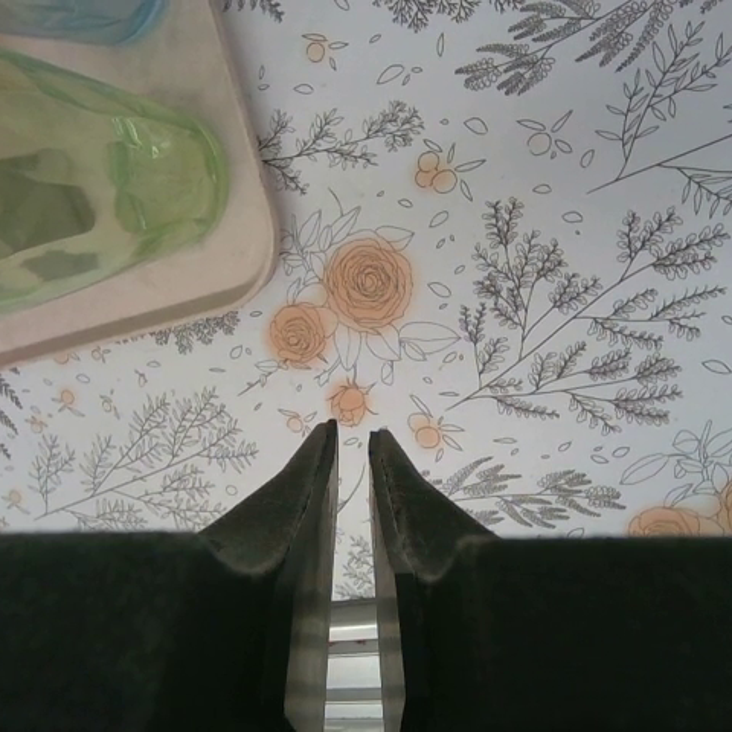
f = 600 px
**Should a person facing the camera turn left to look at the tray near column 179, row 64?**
No.

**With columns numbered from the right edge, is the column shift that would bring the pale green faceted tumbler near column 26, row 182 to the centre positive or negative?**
Negative.

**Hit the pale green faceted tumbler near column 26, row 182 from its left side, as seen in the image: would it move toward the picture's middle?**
Yes.

